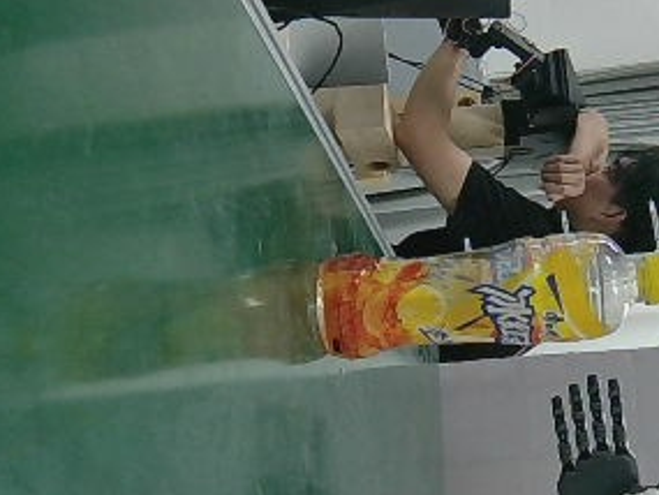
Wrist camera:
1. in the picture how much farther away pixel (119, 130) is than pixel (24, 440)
about 83 mm
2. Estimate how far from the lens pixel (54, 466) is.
about 269 mm
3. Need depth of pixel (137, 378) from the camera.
about 333 mm
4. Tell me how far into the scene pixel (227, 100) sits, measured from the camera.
about 469 mm
